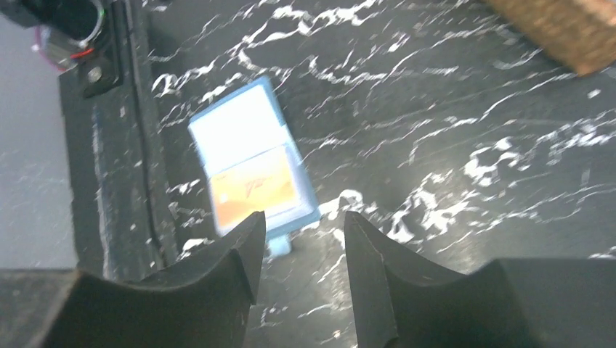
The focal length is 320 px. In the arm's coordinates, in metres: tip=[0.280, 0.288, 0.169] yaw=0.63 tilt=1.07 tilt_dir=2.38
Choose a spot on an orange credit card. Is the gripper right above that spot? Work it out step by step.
Orange credit card: at (253, 188)
Going straight down, the gripper lands at: (354, 223)
Offset right in the picture ≈ -0.094 m
Offset up in the picture ≈ 0.034 m
Picture right, in the arm's axes = (cos(yaw), sin(yaw)) = (cos(0.63), sin(0.63)) = (0.808, 0.589)
Picture up, in the arm's axes = (-sin(yaw), cos(yaw)) = (-0.589, 0.808)
Move = offset right × picture right + offset up × picture up = -0.094 × (0.808, 0.589) + 0.034 × (-0.589, 0.808) = (-0.096, -0.028) m
Goal = tip + move = (0.280, 0.288) + (-0.096, -0.028) = (0.184, 0.260) m
Distance to move = √((-0.096)² + (-0.028)²) = 0.100 m
Lined up (within 0.02 m)? 0.100 ≥ 0.02, so no
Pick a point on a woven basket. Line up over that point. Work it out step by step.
Woven basket: at (569, 25)
Going straight down, the gripper lands at: (354, 223)
Offset right in the picture ≈ 0.163 m
Offset up in the picture ≈ 0.134 m
Picture right, in the arm's axes = (cos(yaw), sin(yaw)) = (cos(0.63), sin(0.63)) = (0.808, 0.589)
Picture up, in the arm's axes = (-sin(yaw), cos(yaw)) = (-0.589, 0.808)
Move = offset right × picture right + offset up × picture up = 0.163 × (0.808, 0.589) + 0.134 × (-0.589, 0.808) = (0.053, 0.204) m
Goal = tip + move = (0.280, 0.288) + (0.053, 0.204) = (0.333, 0.492) m
Distance to move = √(0.053² + 0.204²) = 0.211 m
Lined up already (within 0.02 m)? 0.211 ≥ 0.02, so no
